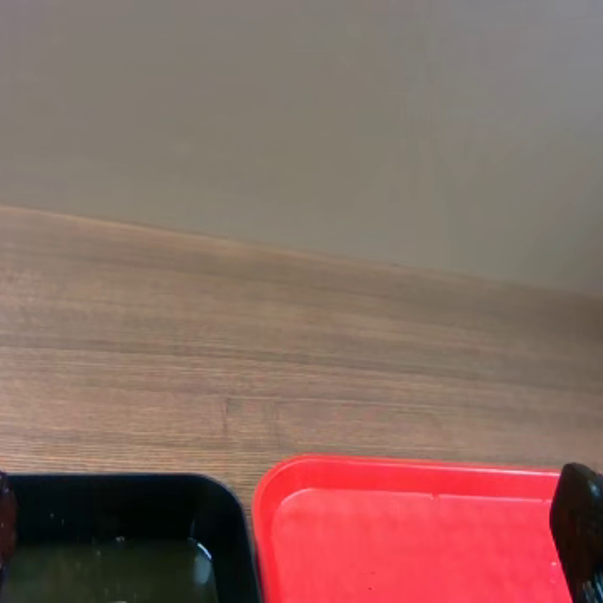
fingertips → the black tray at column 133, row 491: 18.6 cm
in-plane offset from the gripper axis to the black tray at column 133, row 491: left 7.0 cm, then down 12.2 cm
